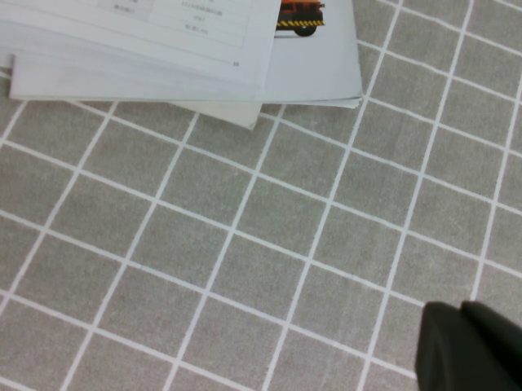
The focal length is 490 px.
Operator: Please report the distance between the lens and the grey tiled mat seen at 205,245. In inches, please. No need to be exact.
Robot: 11 inches.
